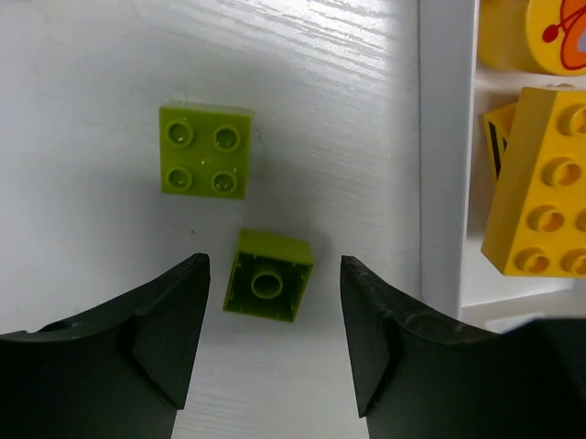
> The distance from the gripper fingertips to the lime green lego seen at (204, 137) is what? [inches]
2.3 in in a straight line.
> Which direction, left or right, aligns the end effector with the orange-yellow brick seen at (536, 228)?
Looks like right.
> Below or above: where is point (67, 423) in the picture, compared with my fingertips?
In the picture, point (67, 423) is below the fingertips.
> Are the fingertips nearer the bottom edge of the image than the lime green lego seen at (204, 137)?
Yes.
